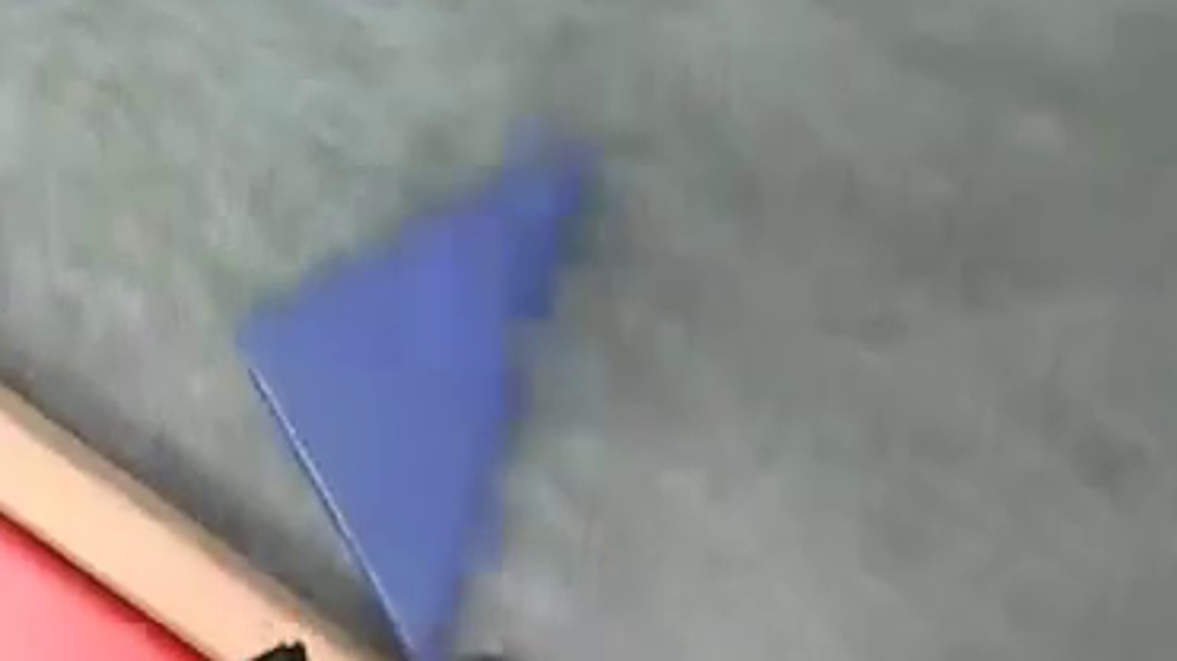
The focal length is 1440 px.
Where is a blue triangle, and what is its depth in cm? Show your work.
Pixel: (418, 360)
Endpoints: (241, 340), (515, 412)
Size in the image = √((515 - 241)² + (412 - 340)²) = 283 px
Physical size ≈ 3.4 cm
Depth = focal length × physical size / size in the image = 1440 × 3.4 / 283 = 17.3 cm
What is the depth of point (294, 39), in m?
0.170
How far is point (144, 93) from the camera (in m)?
0.171
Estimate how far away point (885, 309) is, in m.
0.176
